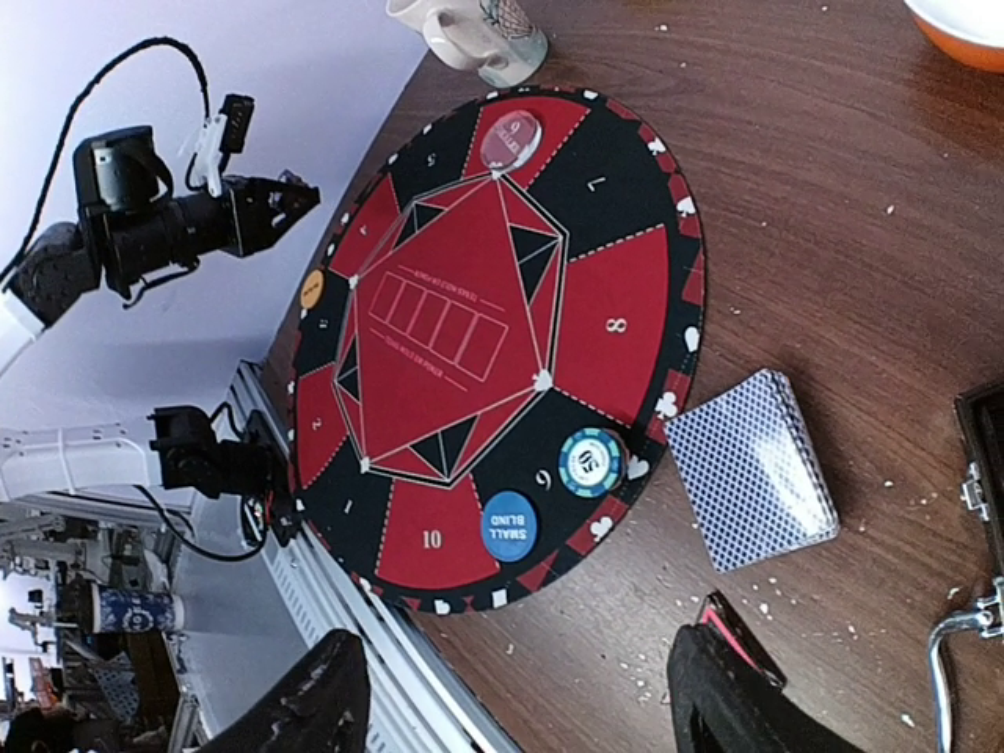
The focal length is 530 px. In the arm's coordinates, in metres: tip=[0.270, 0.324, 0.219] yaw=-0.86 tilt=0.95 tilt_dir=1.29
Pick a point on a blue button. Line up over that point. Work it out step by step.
Blue button: pixel (507, 518)
Going straight down, the gripper lands at: (759, 576)
Offset right in the image ≈ -0.164 m
Offset up in the image ≈ 0.047 m
Image right, in the arm's axes = (cos(yaw), sin(yaw)) = (cos(-0.86), sin(-0.86)) = (0.652, -0.758)
Image up, in the arm's axes = (-sin(yaw), cos(yaw)) = (0.758, 0.652)
Move = offset right · image right + offset up · image up = -0.164 · (0.652, -0.758) + 0.047 · (0.758, 0.652) = (-0.071, 0.155) m
Goal = tip + move = (0.270, 0.324) + (-0.071, 0.155) = (0.199, 0.479) m
Length of the move = √((-0.071)² + 0.155²) = 0.170 m
Lined up already (within 0.02 m)? 0.170 ≥ 0.02, so no
